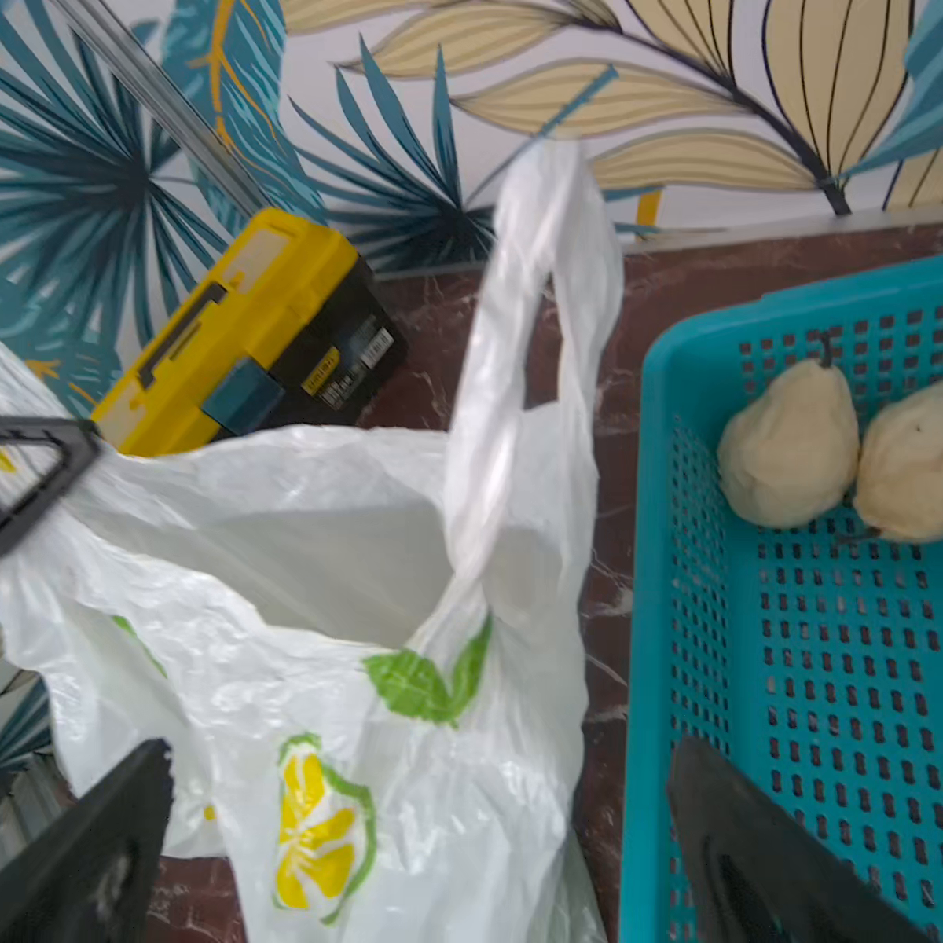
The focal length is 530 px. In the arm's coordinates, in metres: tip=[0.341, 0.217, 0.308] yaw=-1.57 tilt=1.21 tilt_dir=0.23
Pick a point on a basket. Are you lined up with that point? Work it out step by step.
Basket: at (941, 692)
Going straight down, the gripper lands at: (644, 860)
Error right in the image ≈ 0.140 m
Error up in the image ≈ 0.066 m
Image right, in the arm's axes = (cos(yaw), sin(yaw)) = (cos(-1.57), sin(-1.57)) = (0.001, -1.000)
Image up, in the arm's axes = (-sin(yaw), cos(yaw)) = (1.000, 0.001)
Move = error right · image right + error up · image up = 0.140 · (0.001, -1.000) + 0.066 · (1.000, 0.001) = (0.066, -0.140) m
Target = tip + move = (0.341, 0.217) + (0.066, -0.140) = (0.407, 0.077) m
Distance to move = √(0.066² + (-0.140)²) = 0.155 m
Lined up (within 0.02 m)? 0.155 ≥ 0.02, so no
